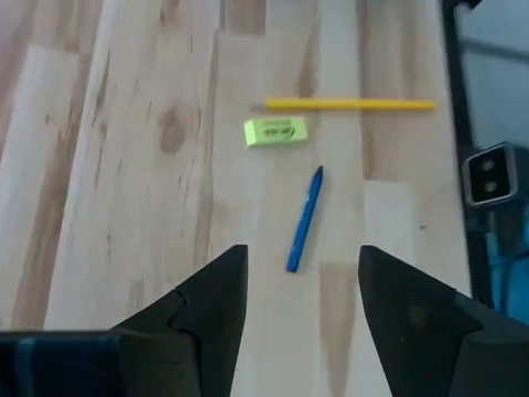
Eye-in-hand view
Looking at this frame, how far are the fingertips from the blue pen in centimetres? I'd put it at 17 centimeters.
